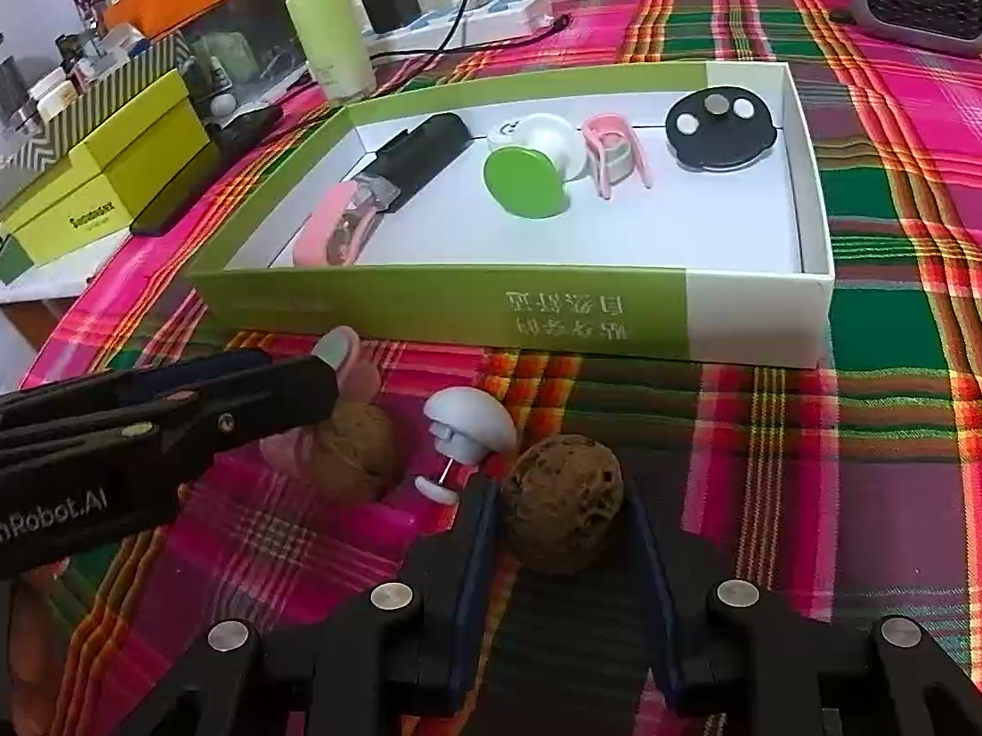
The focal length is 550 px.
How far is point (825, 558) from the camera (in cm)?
11.0
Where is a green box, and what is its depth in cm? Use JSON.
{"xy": [471, 312], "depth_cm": 16.3}
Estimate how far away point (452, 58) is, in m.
0.41
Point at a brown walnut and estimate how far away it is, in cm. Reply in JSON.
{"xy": [561, 513], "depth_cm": 10.8}
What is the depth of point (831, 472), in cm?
12.4
